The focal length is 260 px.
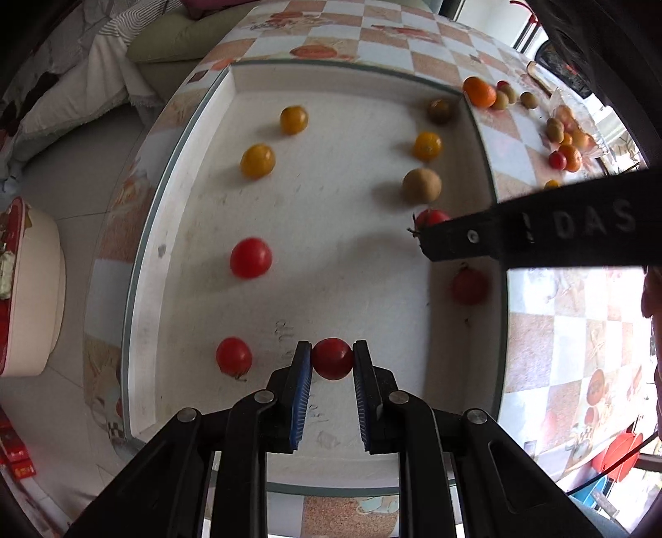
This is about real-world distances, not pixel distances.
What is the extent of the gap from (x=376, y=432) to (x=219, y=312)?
0.363ft

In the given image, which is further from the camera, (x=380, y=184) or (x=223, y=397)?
(x=380, y=184)

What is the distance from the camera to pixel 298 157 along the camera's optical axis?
0.163 meters

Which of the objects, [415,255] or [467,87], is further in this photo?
[467,87]

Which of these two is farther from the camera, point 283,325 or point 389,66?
point 389,66

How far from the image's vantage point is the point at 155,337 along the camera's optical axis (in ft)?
0.429

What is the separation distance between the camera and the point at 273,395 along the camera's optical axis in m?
0.076

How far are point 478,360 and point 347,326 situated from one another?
8.5cm

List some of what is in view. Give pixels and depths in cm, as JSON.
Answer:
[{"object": "white tray", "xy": [143, 265], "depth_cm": 11.6}, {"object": "brown fruit", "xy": [421, 185], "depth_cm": 14.1}, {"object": "small red tomato", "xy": [332, 358], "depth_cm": 11.1}]

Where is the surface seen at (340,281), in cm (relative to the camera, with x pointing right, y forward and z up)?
(0.4, 14.6, 0.0)

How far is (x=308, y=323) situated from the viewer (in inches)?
5.52

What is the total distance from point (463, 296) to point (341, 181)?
107mm

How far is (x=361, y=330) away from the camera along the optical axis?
5.57 inches

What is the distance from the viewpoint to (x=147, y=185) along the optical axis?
0.157 m

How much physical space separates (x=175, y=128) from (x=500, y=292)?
0.286 metres

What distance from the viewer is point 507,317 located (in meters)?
0.118

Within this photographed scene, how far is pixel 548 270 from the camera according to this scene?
166mm

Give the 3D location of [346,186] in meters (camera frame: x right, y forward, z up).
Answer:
(0.008, 0.160, 0.062)
